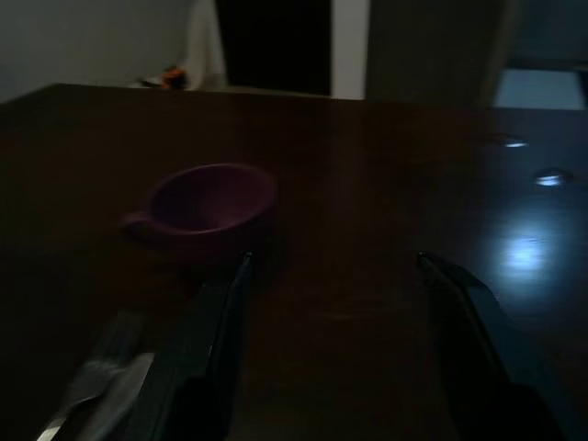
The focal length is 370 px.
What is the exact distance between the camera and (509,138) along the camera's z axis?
0.460 m

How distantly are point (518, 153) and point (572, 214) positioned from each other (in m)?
0.111

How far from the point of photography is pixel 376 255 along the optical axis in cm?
31.6

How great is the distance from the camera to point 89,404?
22.9 centimetres

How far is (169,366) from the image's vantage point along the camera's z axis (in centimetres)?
6.7

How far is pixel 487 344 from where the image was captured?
0.072 meters

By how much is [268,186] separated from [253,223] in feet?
0.122

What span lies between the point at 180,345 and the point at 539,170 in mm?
443

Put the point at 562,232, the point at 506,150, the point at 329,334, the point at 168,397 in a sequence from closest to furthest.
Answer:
the point at 168,397
the point at 329,334
the point at 562,232
the point at 506,150

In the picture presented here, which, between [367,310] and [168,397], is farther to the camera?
[367,310]

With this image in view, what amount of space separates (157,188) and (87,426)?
171 mm

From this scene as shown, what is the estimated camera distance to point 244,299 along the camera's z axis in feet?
0.287

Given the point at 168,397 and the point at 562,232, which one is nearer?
the point at 168,397

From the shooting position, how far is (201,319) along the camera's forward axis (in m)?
0.076

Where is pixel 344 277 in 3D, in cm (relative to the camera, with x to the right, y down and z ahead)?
(4.0, 4.9, 29.8)

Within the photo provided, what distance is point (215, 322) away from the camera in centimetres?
7.5

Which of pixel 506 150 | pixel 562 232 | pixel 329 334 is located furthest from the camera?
pixel 506 150

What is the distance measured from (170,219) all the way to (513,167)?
0.359 metres

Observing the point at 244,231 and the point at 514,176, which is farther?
the point at 514,176

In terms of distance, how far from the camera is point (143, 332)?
0.866 ft

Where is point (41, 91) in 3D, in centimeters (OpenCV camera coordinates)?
(-53.5, -26.2, 79.8)

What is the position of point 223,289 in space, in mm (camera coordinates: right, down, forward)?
(-15, 16, 82)

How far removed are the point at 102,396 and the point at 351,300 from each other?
17.4cm
